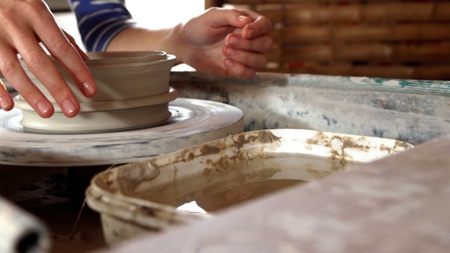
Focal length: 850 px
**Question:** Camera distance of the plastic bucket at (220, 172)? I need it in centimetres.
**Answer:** Roughly 75.3 centimetres.

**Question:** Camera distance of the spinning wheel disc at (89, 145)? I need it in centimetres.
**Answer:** Roughly 77.8 centimetres.

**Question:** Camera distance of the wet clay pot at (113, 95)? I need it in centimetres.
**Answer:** Roughly 85.3 centimetres.

